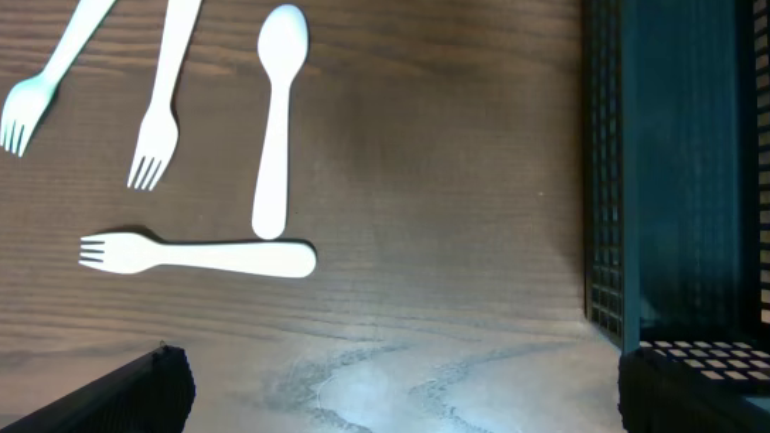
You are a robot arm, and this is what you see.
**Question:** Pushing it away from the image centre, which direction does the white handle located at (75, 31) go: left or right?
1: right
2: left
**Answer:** 2

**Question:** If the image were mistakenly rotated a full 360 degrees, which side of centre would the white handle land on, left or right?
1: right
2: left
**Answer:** 2

